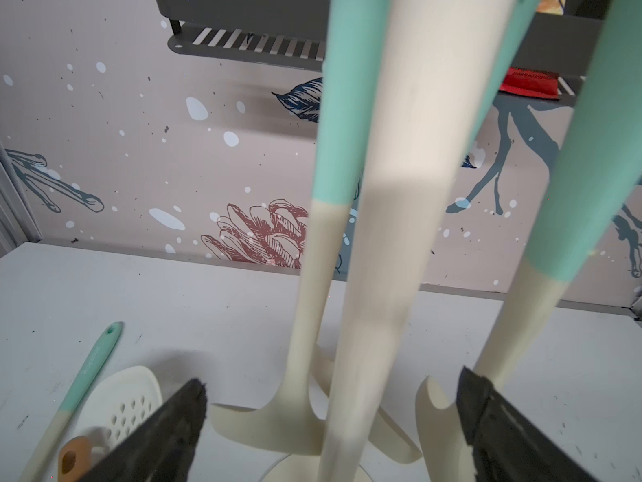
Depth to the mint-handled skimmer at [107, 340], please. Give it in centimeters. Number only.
35.1
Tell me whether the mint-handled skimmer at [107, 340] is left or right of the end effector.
left
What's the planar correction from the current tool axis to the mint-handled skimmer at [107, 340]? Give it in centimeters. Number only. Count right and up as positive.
-28.8, -18.7
